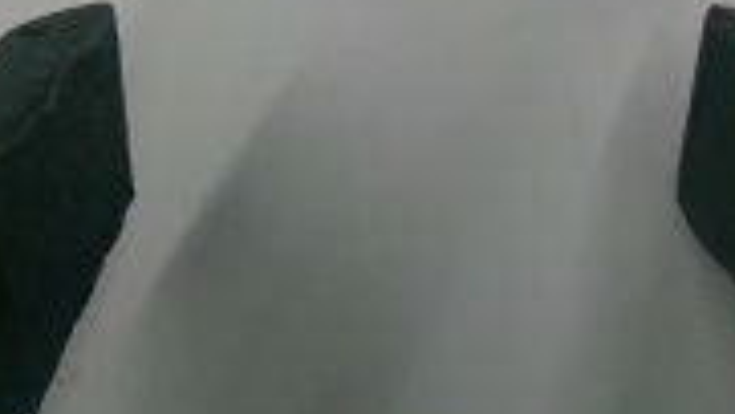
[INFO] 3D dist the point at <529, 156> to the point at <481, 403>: 3.1 cm
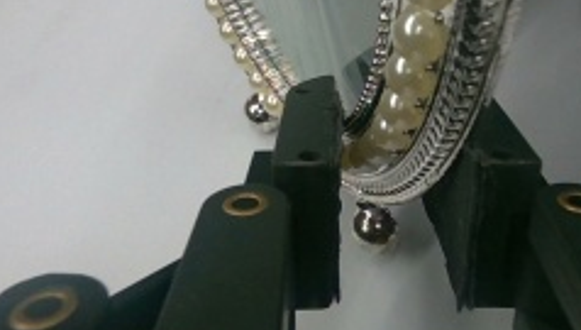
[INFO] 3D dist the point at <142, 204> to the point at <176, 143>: 2.3 cm
